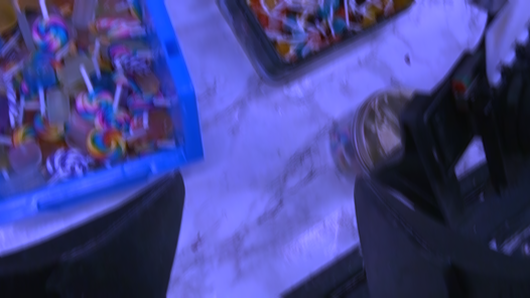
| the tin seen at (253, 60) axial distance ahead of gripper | 21.3 centimetres |
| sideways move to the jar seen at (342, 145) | 5.8 centimetres right |
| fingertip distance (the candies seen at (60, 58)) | 22.5 centimetres |
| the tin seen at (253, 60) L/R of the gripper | Left |
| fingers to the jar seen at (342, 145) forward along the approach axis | 14.2 centimetres |
